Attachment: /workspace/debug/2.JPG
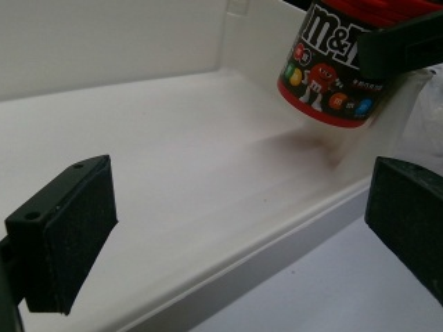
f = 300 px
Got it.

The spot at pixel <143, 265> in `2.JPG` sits 14.5 cm from the camera.
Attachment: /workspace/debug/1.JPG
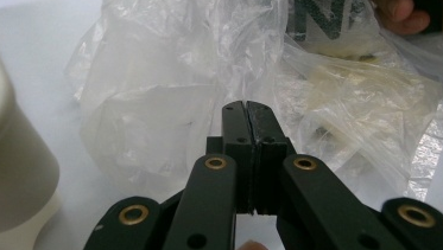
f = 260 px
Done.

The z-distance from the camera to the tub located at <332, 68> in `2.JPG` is 16.9 cm.
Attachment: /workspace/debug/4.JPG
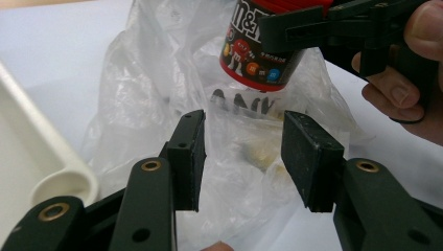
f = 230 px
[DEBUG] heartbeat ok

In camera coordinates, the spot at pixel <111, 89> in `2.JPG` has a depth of 24.9 cm.
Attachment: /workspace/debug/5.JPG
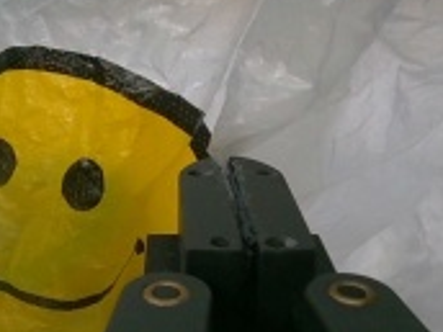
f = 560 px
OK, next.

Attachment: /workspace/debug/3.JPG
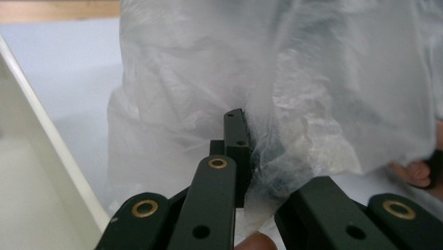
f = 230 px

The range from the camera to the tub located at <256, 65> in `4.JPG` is 16.9 cm.
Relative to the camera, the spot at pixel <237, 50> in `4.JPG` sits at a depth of 17.0 cm.
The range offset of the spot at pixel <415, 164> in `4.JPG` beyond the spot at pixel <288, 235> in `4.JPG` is 7.5 cm.
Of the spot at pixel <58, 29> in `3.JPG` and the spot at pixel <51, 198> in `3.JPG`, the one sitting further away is the spot at pixel <58, 29> in `3.JPG`.
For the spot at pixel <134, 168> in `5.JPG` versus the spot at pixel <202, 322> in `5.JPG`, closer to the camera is the spot at pixel <202, 322> in `5.JPG`.
